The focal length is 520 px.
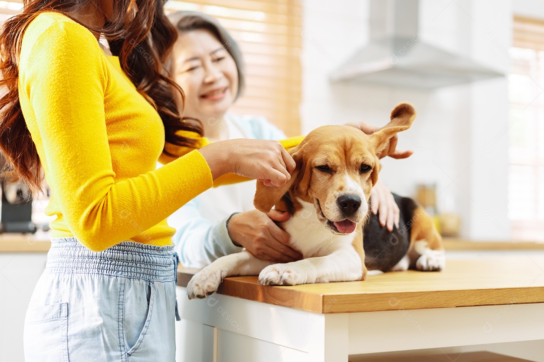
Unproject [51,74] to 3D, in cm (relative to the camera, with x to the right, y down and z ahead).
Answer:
(-33, -16, 78)

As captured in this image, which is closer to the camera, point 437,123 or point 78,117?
point 78,117

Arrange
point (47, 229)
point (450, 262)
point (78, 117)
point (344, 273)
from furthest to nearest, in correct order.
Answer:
1. point (47, 229)
2. point (450, 262)
3. point (344, 273)
4. point (78, 117)

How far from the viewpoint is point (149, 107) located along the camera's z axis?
3.17 ft

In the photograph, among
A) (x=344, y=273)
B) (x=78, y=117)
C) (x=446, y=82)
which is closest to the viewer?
(x=78, y=117)

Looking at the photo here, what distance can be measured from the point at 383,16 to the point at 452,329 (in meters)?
2.40

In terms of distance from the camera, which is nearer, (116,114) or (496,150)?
(116,114)

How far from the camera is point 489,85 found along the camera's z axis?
3.37 m

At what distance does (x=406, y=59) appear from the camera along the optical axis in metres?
2.69

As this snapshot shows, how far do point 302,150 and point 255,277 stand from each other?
28 cm

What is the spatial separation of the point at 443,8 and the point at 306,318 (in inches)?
118

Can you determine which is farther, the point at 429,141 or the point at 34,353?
the point at 429,141

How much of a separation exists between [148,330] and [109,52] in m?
0.60

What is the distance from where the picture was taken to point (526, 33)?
11.4 ft

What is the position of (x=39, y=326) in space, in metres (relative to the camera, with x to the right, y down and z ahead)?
(-0.38, 0.24, 0.86)

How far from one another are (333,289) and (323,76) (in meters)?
2.30

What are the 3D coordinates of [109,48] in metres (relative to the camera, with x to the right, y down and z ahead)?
(-0.36, -0.29, 1.16)

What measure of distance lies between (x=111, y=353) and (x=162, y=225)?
260 millimetres

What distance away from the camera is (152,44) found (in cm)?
124

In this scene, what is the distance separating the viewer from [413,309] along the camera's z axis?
82 cm

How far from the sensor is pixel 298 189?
1.09 m

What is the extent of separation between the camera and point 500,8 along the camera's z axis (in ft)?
11.1

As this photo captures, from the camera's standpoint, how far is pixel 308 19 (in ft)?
9.57
